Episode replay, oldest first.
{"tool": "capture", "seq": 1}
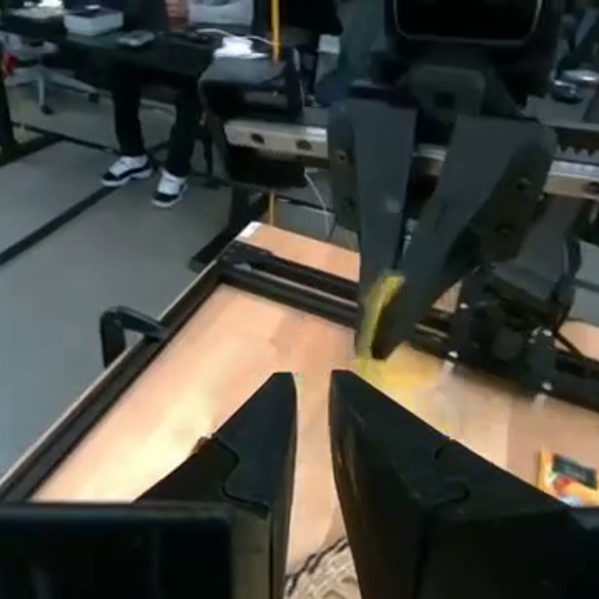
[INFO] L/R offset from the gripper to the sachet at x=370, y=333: Right by 2.4 cm.
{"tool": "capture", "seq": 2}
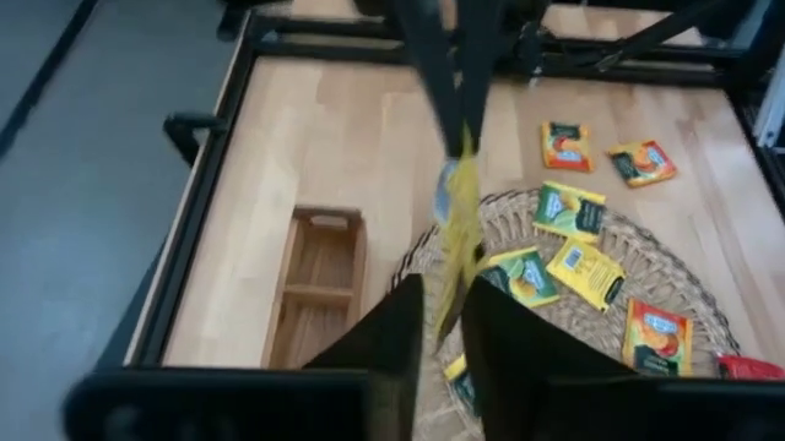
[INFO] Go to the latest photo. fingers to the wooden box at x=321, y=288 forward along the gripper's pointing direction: 27.8 cm.
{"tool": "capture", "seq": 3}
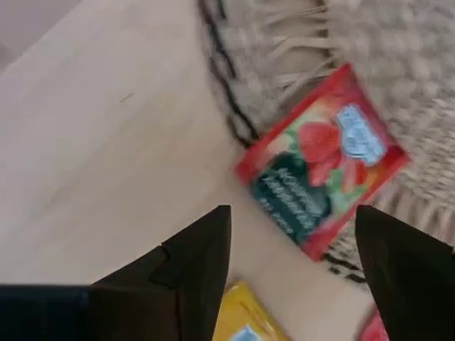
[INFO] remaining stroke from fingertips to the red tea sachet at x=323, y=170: 4.8 cm.
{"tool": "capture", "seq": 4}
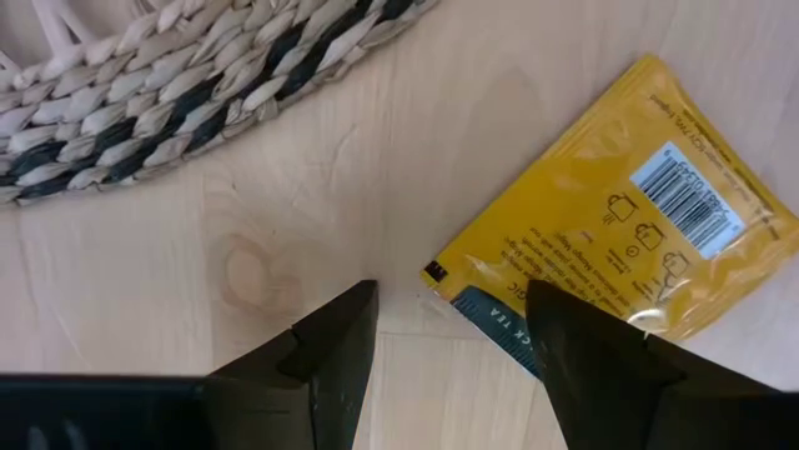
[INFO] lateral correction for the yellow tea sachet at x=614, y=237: Right.
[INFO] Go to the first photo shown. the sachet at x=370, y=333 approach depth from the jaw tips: 5.3 cm.
